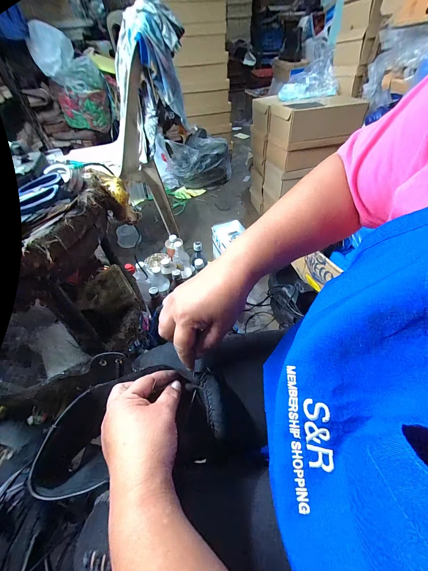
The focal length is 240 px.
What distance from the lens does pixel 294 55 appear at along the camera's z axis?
173.7cm

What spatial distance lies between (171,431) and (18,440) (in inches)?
26.41

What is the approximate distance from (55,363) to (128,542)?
1.160 ft

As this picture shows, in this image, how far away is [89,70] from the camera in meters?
1.223

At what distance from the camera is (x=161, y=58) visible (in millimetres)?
652

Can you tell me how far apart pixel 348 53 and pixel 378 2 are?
13.9cm

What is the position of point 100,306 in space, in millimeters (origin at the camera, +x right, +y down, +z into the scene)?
(-254, 48, 538)

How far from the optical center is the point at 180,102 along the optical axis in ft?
2.398

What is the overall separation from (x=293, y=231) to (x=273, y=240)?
0.090 feet

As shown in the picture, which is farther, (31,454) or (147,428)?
(31,454)

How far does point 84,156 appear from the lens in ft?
3.234

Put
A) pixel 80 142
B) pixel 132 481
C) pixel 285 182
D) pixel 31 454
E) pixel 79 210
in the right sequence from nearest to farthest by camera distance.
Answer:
pixel 132 481 → pixel 79 210 → pixel 31 454 → pixel 285 182 → pixel 80 142

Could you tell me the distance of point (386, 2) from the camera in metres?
0.692

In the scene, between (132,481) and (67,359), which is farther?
(67,359)

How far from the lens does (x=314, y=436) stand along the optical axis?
160 millimetres

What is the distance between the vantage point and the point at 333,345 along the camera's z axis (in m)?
0.162

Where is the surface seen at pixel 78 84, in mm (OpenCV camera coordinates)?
(-699, -1035, 1234)

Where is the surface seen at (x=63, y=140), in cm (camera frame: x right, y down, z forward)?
(-87.0, -83.9, 138.3)

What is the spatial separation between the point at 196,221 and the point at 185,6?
1020mm

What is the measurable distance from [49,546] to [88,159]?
115.2 centimetres

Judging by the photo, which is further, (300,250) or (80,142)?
(80,142)

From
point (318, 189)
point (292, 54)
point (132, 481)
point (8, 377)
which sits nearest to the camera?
point (132, 481)

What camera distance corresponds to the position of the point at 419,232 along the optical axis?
155 millimetres
